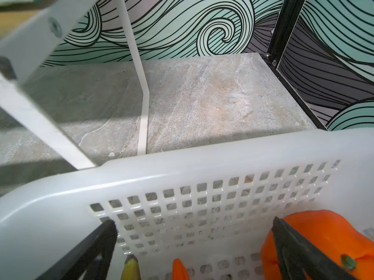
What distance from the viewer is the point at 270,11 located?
355mm

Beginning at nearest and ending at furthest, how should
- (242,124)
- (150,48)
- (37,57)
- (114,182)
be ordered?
(37,57)
(114,182)
(242,124)
(150,48)

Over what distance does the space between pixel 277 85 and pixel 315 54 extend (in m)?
0.10

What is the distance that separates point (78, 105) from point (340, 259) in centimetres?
36.4

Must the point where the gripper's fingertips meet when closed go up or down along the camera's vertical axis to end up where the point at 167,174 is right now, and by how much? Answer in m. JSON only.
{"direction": "up", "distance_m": 0.031}

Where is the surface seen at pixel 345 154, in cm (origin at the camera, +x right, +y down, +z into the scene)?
(10.1, 0.8, 9.6)

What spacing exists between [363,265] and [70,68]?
504 millimetres

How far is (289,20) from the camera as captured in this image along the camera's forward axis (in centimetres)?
35.2

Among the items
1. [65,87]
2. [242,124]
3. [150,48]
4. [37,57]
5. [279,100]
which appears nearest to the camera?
[37,57]

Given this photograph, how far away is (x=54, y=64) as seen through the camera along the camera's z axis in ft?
1.28

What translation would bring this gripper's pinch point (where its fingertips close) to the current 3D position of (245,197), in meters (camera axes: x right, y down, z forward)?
(0.039, -0.011, 0.016)

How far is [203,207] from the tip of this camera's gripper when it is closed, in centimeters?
1.9

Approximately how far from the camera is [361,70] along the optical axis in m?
0.24

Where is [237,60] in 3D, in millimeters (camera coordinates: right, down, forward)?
(119, -175, 363)

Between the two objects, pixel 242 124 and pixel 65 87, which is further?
pixel 65 87

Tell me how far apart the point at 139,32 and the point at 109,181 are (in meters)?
0.38

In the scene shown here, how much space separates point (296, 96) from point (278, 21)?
175 mm

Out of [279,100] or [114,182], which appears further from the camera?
[279,100]

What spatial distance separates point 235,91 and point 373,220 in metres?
0.24

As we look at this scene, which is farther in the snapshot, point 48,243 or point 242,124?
point 242,124

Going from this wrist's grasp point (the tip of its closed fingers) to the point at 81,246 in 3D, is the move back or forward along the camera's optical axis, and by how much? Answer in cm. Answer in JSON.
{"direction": "back", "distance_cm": 2.2}

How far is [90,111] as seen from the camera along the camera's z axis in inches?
10.86

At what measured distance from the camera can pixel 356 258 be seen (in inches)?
3.41

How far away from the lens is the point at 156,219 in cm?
11.6

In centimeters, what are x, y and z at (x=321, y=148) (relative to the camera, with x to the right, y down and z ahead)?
(8.3, 0.5, 9.5)

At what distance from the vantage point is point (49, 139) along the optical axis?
0.08m

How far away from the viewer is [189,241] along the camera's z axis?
0.14 m
